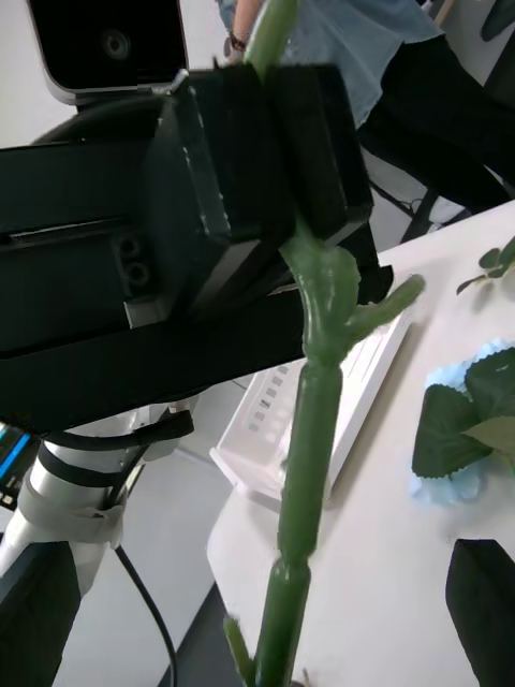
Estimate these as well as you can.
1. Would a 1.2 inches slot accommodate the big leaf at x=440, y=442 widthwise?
Nope
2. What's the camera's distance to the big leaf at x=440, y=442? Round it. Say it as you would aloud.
Fifteen inches
